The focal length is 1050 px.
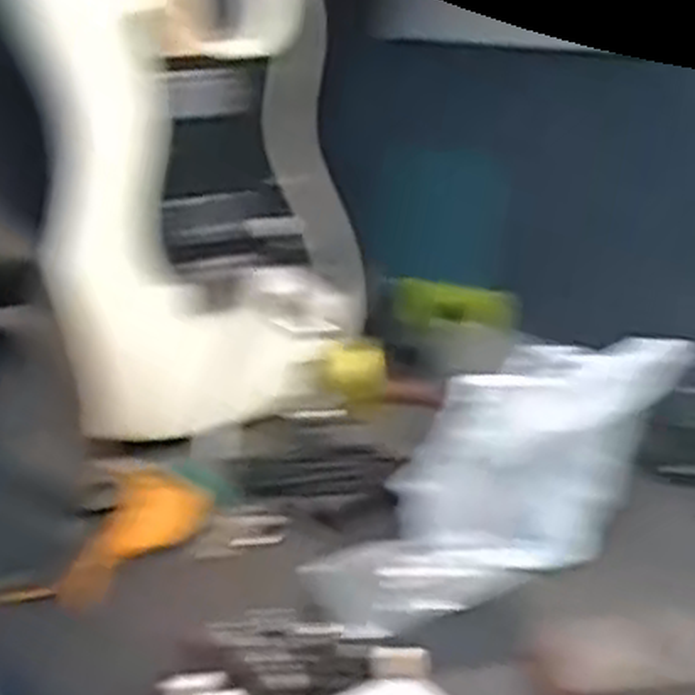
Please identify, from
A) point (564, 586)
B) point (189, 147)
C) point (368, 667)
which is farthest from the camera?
point (189, 147)

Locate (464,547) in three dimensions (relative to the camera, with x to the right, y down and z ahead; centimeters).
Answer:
(8.2, 14.0, 72.8)

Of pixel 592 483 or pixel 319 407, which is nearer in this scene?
pixel 592 483

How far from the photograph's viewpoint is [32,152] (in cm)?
88.1

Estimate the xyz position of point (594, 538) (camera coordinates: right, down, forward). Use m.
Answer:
(0.178, 0.138, 0.753)

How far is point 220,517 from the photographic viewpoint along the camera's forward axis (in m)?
0.783

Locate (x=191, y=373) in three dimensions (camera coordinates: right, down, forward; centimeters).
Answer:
(-13.8, 2.4, 92.4)

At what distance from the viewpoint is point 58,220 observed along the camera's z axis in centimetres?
82.3

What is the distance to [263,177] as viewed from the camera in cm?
98.5

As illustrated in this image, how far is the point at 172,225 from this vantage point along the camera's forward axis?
2.944 feet

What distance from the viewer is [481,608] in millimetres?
691

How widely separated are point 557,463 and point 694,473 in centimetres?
22.7

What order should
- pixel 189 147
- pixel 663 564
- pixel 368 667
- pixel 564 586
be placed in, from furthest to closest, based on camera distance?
pixel 189 147
pixel 663 564
pixel 564 586
pixel 368 667

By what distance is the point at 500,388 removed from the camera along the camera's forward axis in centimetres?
70.2

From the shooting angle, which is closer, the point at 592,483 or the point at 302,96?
the point at 592,483

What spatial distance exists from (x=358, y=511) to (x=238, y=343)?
24.0 cm

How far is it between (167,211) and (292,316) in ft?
0.571

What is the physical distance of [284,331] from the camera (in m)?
1.001

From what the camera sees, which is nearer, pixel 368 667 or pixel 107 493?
pixel 368 667

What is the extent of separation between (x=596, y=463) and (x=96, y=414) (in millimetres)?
395

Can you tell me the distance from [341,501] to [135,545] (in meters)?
0.158

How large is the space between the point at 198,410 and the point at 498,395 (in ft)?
1.070

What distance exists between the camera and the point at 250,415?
94.7cm
